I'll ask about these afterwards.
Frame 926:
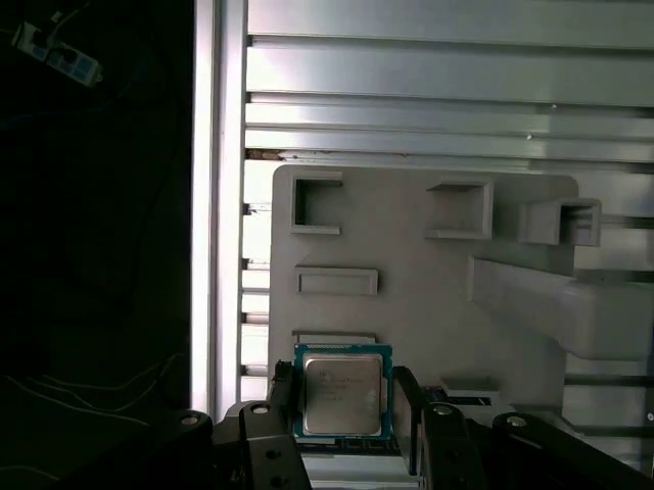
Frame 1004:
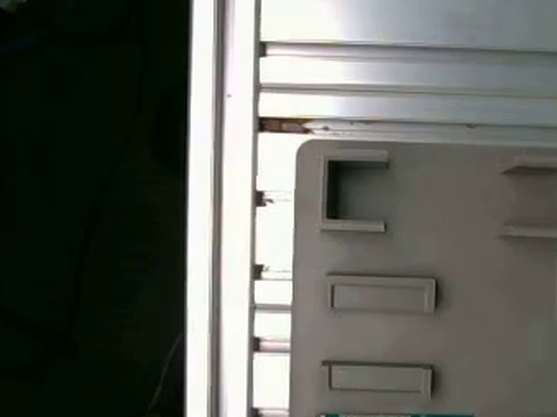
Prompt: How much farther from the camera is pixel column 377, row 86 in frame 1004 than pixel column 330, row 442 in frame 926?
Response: 3.1 inches.

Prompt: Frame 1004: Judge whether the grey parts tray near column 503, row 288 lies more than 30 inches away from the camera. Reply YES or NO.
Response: NO.

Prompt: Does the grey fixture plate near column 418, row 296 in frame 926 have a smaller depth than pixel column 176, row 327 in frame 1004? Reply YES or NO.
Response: YES.

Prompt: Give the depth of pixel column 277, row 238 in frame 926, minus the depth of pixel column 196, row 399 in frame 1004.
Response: -2.8 inches.

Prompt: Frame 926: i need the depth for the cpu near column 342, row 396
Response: Roughly 6.1 inches.

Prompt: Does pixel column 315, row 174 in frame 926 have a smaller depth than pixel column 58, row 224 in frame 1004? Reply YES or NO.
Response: YES.

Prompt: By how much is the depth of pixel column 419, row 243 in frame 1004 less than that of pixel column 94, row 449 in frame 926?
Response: 33.3 inches.

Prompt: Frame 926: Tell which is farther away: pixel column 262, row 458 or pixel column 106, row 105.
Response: Pixel column 106, row 105.

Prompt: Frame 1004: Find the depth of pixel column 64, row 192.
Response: Roughly 49.6 inches.

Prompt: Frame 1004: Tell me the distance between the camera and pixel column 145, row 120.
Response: Roughly 48.9 inches.

